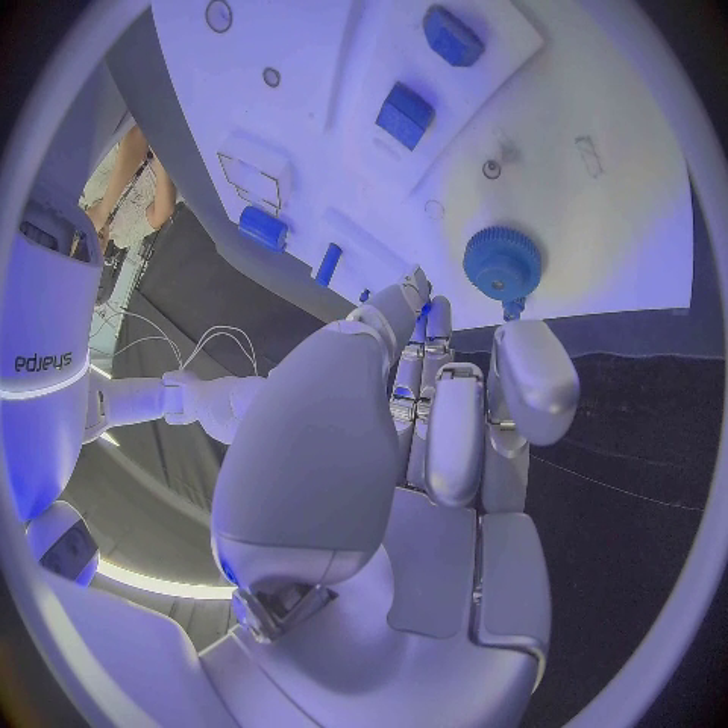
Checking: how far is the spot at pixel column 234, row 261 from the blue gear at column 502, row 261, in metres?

Just about 0.737 m.

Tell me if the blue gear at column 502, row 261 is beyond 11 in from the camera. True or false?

False

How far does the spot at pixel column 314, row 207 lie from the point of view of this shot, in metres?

0.188 m.

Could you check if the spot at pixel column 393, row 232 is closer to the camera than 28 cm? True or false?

True

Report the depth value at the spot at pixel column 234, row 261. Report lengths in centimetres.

Roughly 57.2 cm from the viewpoint.

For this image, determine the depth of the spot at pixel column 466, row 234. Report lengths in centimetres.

13.3 cm from the camera.

